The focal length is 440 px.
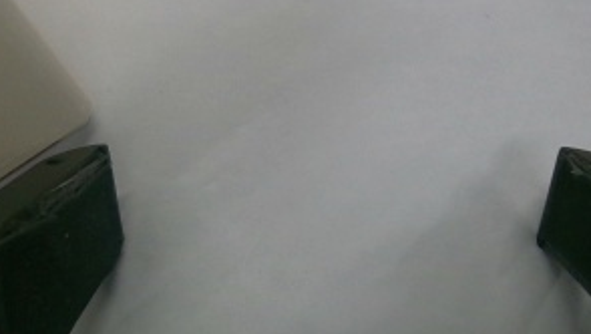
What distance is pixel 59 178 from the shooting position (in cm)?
7.0

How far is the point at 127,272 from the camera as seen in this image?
0.094 metres

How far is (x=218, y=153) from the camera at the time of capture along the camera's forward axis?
4.15 inches

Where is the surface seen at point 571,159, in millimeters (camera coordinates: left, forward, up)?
(-51, 80, 1)

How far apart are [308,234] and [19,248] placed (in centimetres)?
5.7

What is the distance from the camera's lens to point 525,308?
3.64 inches

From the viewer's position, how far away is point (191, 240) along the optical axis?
0.097 m

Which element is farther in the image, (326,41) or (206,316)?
(326,41)

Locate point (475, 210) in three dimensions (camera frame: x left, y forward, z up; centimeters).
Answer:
(-4.2, 10.1, -1.0)

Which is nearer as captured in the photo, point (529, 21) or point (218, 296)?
point (218, 296)

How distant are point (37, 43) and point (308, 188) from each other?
82 mm

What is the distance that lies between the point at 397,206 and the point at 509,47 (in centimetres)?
5.9

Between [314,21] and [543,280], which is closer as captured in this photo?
[543,280]

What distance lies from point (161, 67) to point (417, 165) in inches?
2.77

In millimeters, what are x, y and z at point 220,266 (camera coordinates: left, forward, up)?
(16, 95, -22)

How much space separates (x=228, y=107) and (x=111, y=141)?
0.096ft

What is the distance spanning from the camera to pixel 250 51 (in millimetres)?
118

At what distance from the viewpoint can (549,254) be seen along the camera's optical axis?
9.7 cm

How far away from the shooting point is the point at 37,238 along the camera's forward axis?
0.201 feet

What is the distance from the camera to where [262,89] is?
113 mm

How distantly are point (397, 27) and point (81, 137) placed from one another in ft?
0.290
